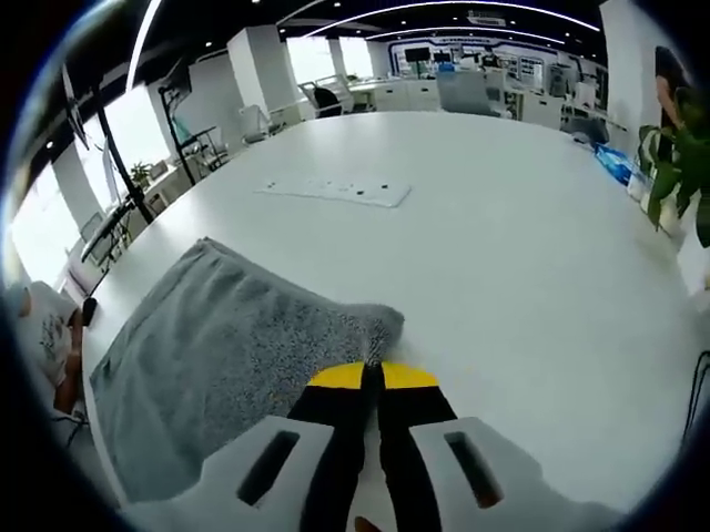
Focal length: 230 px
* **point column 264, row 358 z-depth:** 0.16 m
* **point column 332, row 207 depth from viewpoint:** 0.30 m
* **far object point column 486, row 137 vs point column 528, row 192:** Point column 486, row 137
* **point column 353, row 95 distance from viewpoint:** 2.40 m
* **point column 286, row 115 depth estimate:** 3.24 m
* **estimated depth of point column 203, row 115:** 2.95 m
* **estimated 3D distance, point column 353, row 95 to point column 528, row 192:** 2.92 m
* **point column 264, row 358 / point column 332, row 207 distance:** 0.20 m
